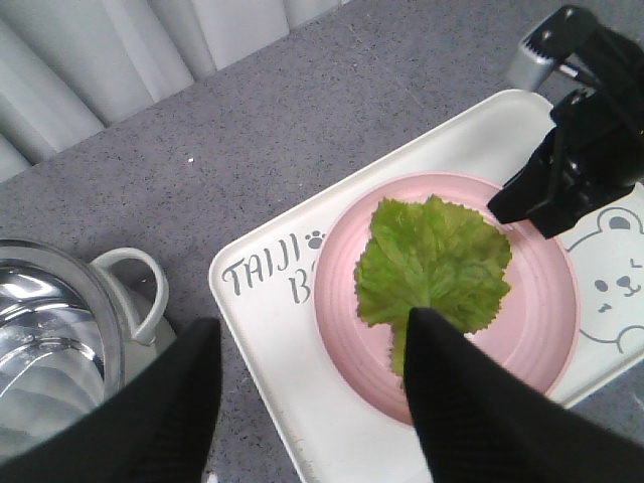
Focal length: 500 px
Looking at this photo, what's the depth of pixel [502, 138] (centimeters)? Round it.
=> 49 cm.
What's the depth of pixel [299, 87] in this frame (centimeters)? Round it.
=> 58 cm.
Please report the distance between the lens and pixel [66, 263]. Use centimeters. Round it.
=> 35 cm.
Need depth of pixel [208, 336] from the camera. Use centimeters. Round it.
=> 10 cm.
